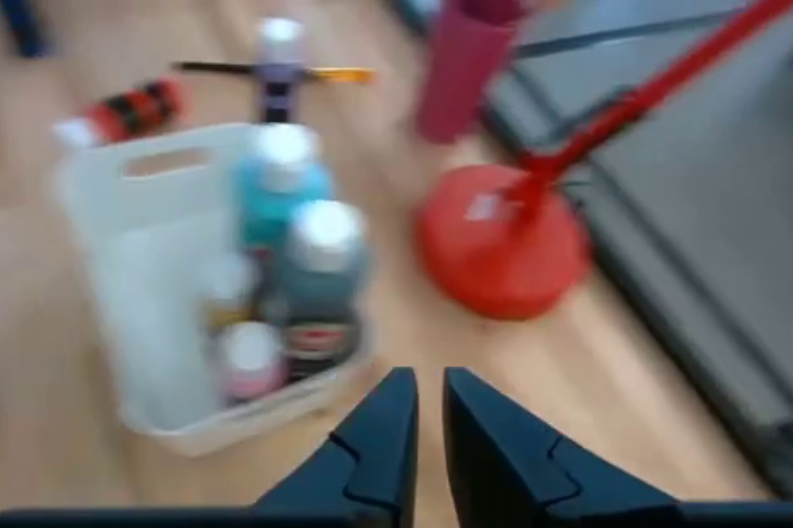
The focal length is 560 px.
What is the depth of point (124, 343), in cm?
36.6
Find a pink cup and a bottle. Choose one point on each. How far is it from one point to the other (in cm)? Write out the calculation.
Pink cup: pixel (469, 41), depth: about 43.7 cm
Bottle: pixel (284, 179), depth: about 26.5 cm
Offset in the image plane: about 18.6 cm
Depth offset = 43.7 - 26.5 = 17.2 cm
Straight-line distance = sqrt(offset in the image plane^2 + depth offset^2) = sqrt(18.6^2 + 17.2^2) = 25.3 cm
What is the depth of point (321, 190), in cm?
28.6
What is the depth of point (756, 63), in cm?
241.2
